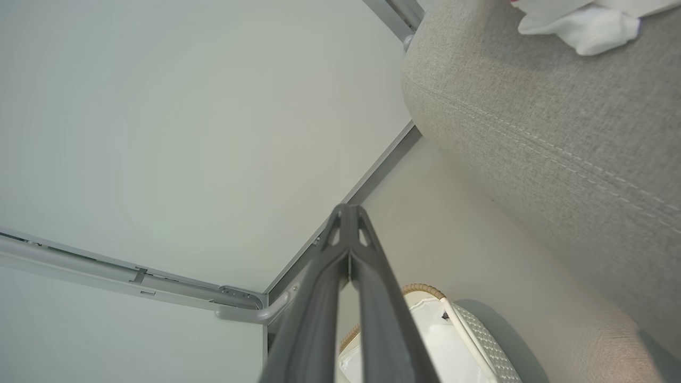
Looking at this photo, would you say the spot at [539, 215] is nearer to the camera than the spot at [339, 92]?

Yes.

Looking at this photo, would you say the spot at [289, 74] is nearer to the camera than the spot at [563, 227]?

No.

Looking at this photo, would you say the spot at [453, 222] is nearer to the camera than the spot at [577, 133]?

No.

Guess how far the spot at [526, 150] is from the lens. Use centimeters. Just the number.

19.2

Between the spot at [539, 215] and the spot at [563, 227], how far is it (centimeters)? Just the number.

2.4

